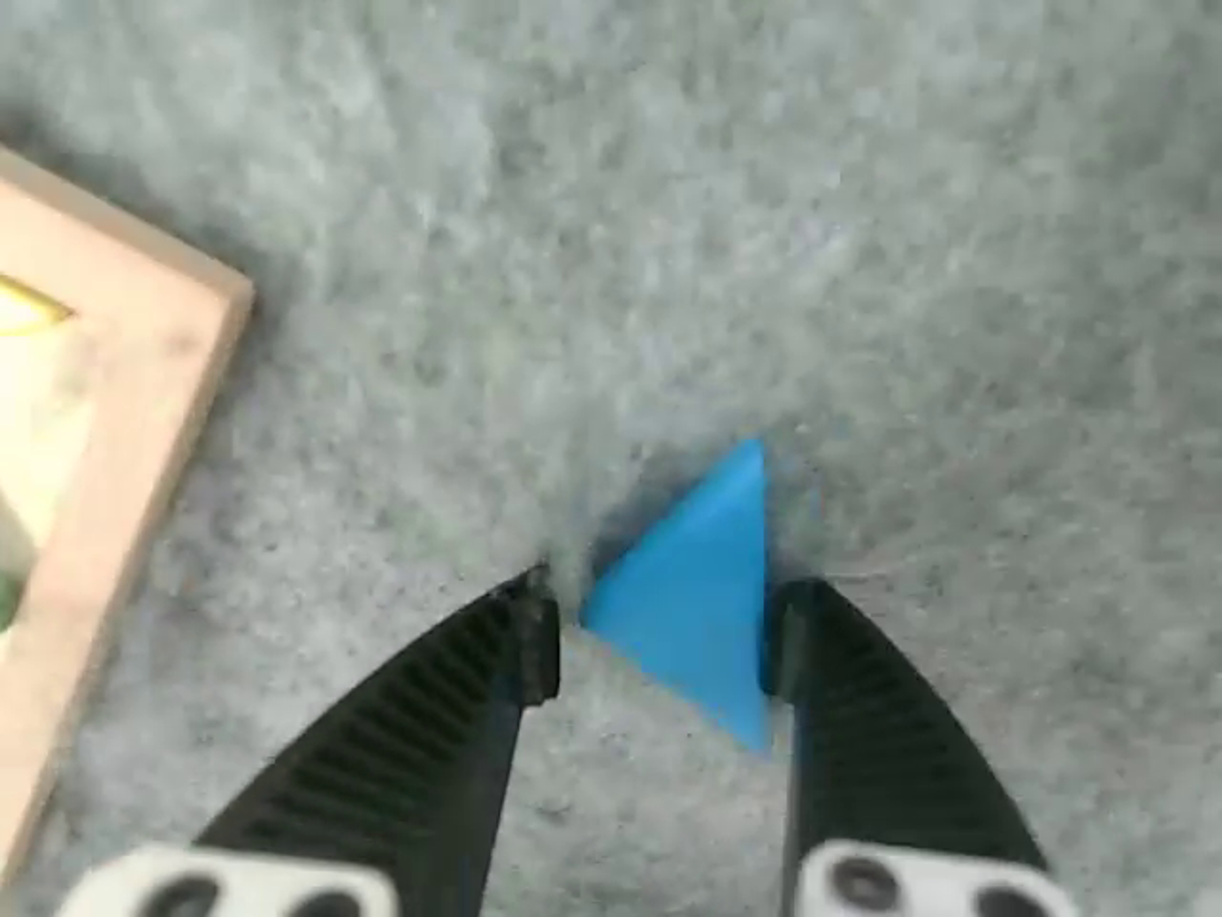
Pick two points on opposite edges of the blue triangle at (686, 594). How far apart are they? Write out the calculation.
Real size ≈ 2.3 cm
Opposite edges: (590, 594), (764, 594)
Apparent size = 764 - 590 = 174 px
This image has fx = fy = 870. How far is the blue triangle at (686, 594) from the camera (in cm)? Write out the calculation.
Depth = focal length * real size / apparent size = 870 * 2.3 / 174 = 11.5 cm
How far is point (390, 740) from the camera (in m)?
0.09
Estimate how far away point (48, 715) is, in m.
0.12
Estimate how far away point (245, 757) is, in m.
0.13
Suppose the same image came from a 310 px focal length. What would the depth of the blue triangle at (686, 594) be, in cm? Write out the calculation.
Depth = focal length * real size / apparent size = 310 * 2.3 / 174 = 4.1 cm
